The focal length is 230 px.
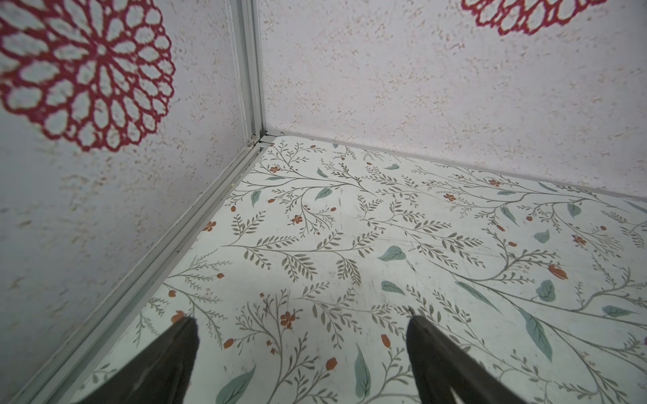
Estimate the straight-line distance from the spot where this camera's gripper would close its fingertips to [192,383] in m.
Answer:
0.129

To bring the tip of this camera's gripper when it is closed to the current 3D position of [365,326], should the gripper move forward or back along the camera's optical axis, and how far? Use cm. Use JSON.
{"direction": "forward", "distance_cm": 9.7}

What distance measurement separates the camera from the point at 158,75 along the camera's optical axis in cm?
27.2

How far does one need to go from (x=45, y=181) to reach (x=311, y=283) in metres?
0.248

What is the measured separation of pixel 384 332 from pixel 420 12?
0.377 metres

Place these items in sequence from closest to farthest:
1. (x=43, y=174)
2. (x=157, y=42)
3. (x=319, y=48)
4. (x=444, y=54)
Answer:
1. (x=43, y=174)
2. (x=157, y=42)
3. (x=444, y=54)
4. (x=319, y=48)

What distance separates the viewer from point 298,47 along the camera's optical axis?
0.389 metres

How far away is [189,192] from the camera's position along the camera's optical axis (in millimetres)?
338

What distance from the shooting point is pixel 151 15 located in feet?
0.830

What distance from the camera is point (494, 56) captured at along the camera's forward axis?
1.025ft

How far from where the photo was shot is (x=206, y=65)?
13.39 inches

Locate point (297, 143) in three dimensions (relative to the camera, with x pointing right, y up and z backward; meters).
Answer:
(-0.020, 0.095, -0.401)

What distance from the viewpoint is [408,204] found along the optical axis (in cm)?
29.7

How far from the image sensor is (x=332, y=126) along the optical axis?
0.447 metres

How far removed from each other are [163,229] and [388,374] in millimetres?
298

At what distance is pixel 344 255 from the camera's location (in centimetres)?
24.1

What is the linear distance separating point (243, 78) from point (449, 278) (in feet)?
1.395

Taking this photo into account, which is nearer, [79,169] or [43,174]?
[43,174]

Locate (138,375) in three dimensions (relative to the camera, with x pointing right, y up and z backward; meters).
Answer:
(-0.050, -0.049, -0.067)

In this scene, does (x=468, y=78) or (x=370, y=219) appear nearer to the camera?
(x=370, y=219)

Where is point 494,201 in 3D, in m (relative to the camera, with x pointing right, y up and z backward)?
(0.250, -0.001, -0.304)

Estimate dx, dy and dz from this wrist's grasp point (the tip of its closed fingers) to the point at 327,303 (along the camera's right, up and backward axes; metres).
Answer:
(0.017, -0.037, -0.110)

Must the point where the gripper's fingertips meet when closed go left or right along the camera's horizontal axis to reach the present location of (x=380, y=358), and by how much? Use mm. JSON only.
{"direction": "right", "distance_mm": 57}

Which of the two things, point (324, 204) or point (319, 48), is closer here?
point (324, 204)

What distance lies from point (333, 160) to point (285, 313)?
233mm

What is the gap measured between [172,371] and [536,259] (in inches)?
13.18

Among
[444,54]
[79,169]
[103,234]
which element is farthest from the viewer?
[444,54]
